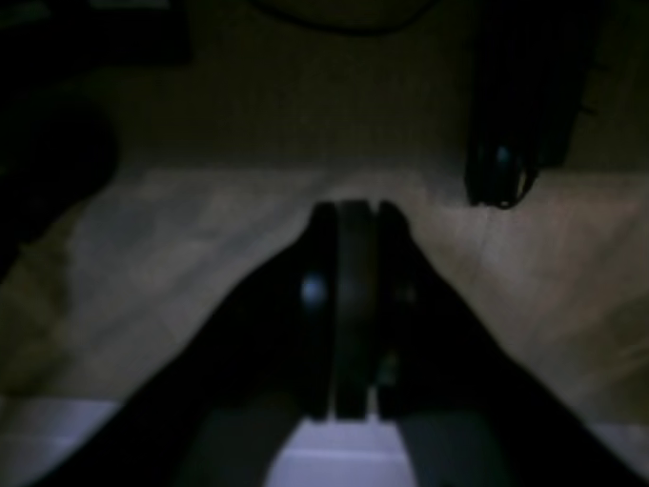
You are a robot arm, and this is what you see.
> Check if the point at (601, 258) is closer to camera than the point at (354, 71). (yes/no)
No.
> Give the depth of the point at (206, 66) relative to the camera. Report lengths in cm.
Roughly 62.1cm.
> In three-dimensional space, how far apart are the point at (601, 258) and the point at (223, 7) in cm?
Roughly 61.5cm.
